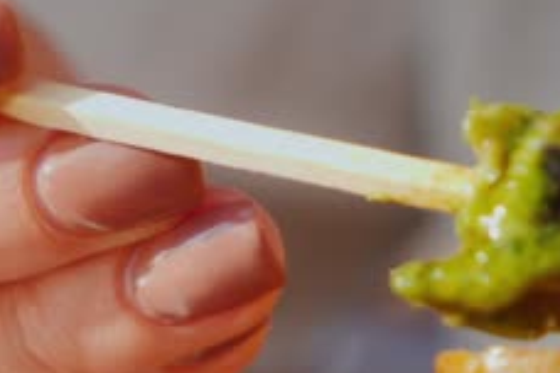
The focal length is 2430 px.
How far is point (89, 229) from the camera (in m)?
0.267
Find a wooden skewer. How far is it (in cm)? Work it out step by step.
Location: (241, 146)
Edge pixels: (6, 96), (472, 190)
Size in the image = √((472 − 6)² + (190 − 96)²) = 475 px
Physical size ≈ 4.8 cm
Distance from the camera = focal length × physical size ÷ size in the image = 2430 × 4.8 ÷ 475 = 24.6 cm
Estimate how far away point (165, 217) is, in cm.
26.8
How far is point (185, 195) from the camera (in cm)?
26.7
